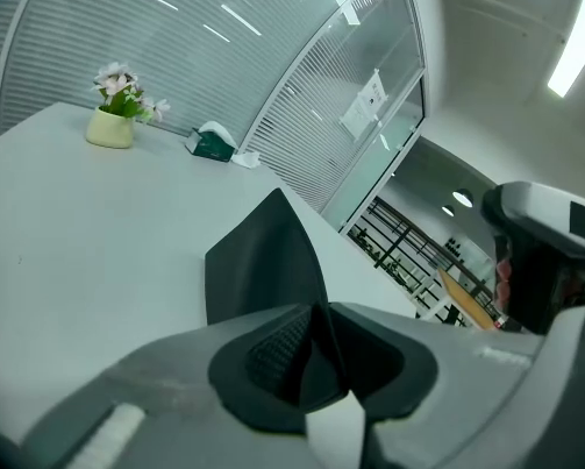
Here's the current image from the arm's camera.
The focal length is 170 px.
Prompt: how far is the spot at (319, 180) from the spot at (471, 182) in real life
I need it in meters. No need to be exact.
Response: The distance is about 4.12 meters.

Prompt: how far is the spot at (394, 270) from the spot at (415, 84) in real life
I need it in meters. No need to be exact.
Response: The distance is about 2.44 meters.

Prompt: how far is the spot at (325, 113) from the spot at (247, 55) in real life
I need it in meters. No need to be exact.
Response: The distance is about 0.56 meters.

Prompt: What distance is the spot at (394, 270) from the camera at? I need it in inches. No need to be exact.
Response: Close to 95 inches.

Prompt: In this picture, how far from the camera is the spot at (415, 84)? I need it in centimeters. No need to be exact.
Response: It's 102 centimeters away.

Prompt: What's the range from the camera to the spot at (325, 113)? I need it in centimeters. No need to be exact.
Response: Roughly 88 centimeters from the viewpoint.

